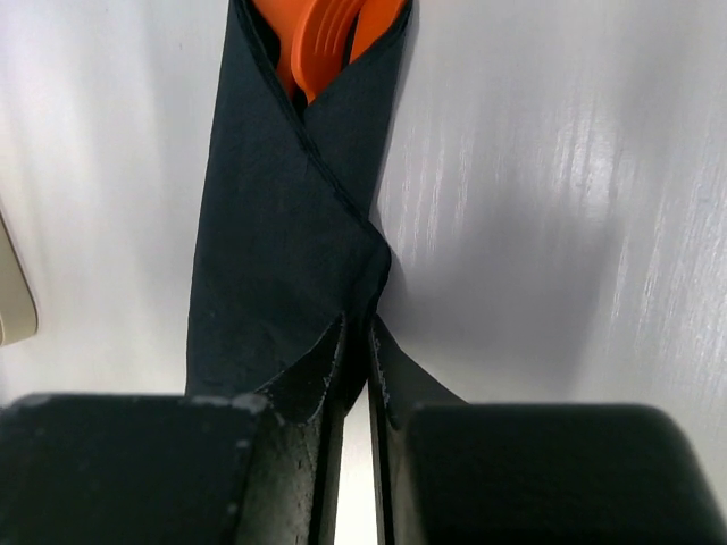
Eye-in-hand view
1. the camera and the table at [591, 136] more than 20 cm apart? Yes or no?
No.
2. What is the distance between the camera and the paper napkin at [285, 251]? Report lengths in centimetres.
15.2
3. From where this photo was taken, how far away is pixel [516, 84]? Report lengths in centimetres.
11.1
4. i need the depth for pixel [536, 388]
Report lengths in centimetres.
12.5
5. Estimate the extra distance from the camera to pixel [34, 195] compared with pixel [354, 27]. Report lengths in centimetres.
14.4
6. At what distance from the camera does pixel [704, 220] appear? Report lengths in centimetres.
9.6
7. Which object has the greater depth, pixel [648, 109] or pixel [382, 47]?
pixel [382, 47]
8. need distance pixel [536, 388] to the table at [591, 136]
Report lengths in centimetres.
6.8
